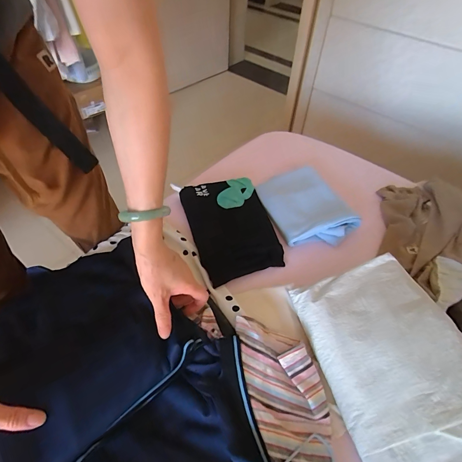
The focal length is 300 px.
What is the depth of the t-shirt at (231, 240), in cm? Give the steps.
Opposite edges: (218, 182), (248, 275)
Physical size ~ 20.0 cm
Apparent size = sqrt((248 - 218)**2 + (275 - 182)**2) = 98 px
Depth = focal length * physical size / apparent size = 300 * 20.0 / 98 = 61.2 cm
